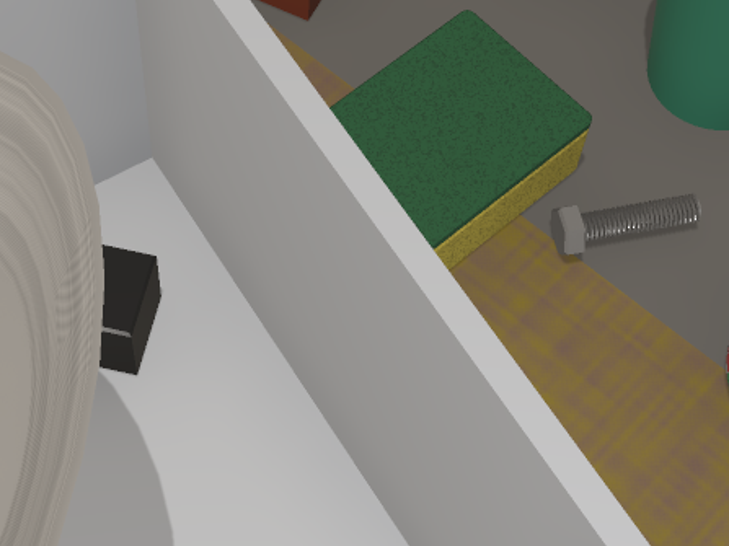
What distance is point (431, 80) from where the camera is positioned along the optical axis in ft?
2.128

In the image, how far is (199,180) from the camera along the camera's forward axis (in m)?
0.613

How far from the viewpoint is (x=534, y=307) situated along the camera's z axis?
2.116 ft

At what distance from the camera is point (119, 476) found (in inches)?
23.51

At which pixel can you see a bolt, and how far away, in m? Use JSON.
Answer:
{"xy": [620, 220], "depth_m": 0.650}

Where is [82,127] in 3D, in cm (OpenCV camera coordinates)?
(-10.8, -5.6, 61.9)

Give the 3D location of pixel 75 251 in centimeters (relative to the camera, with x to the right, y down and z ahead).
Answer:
(-6.6, -0.5, 36.8)

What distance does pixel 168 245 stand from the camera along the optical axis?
2.117ft

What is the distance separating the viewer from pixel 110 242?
645mm

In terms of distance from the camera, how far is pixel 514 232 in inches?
26.02

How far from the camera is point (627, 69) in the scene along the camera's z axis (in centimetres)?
70.3
